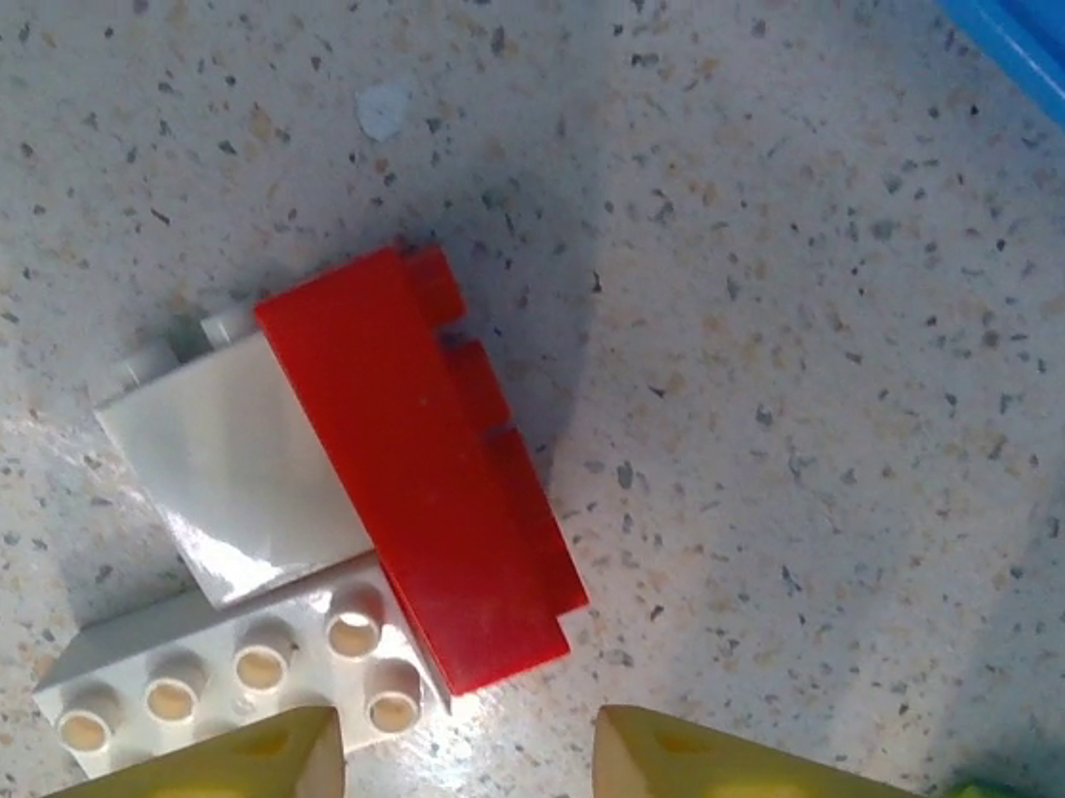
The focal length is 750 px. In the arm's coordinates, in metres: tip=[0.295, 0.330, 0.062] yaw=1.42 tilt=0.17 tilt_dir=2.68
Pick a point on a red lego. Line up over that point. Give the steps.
Red lego: at (409, 415)
Where the gripper would land: (461, 666)
Offset right in the image ≈ -0.007 m
Offset up in the image ≈ 0.038 m
Image right, in the arm's axes = (cos(yaw), sin(yaw)) = (cos(1.42), sin(1.42)) = (0.150, 0.989)
Image up, in the arm's axes = (-sin(yaw), cos(yaw)) = (-0.989, 0.150)
Move = offset right × image right + offset up × image up = -0.007 × (0.150, 0.989) + 0.038 × (-0.989, 0.150) = (-0.039, -0.001) m
New position = tip + move = (0.295, 0.330) + (-0.039, -0.001) = (0.256, 0.329) m
Distance to move = √((-0.039)² + (-0.001)²) = 0.039 m
Already lined up (within 0.02 m)? 0.039 ≥ 0.02, so no
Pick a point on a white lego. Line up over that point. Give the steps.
White lego: at (214, 434)
Where the gripper would land: (461, 666)
Offset right in the image ≈ -0.037 m
Offset up in the image ≈ 0.032 m
Image right, in the arm's axes = (cos(yaw), sin(yaw)) = (cos(1.42), sin(1.42)) = (0.150, 0.989)
Image up, in the arm's axes = (-sin(yaw), cos(yaw)) = (-0.989, 0.150)
Move = offset right × image right + offset up × image up = -0.037 × (0.150, 0.989) + 0.032 × (-0.989, 0.150) = (-0.037, -0.032) m
New position = tip + move = (0.295, 0.330) + (-0.037, -0.032) = (0.258, 0.298) m
Distance to move = √((-0.037)² + (-0.032)²) = 0.049 m
Already lined up (within 0.02 m)? 0.049 ≥ 0.02, so no
